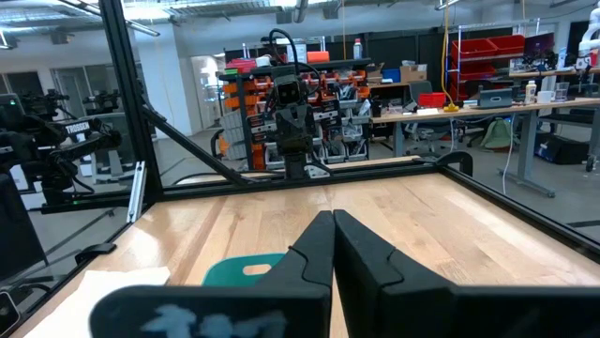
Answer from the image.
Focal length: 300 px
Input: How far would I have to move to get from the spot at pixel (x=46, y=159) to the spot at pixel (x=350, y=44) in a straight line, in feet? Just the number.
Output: 11
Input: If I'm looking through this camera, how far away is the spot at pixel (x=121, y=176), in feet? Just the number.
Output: 10
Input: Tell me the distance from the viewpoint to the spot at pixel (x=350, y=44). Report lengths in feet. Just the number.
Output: 12
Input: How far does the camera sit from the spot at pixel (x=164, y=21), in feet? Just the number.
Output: 15
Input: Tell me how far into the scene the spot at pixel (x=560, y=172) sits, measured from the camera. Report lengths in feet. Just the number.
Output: 10
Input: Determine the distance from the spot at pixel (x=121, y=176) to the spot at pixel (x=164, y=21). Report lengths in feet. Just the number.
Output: 9
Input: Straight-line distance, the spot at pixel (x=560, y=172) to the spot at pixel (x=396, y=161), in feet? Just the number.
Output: 11
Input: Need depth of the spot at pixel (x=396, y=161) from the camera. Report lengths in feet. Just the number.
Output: 3
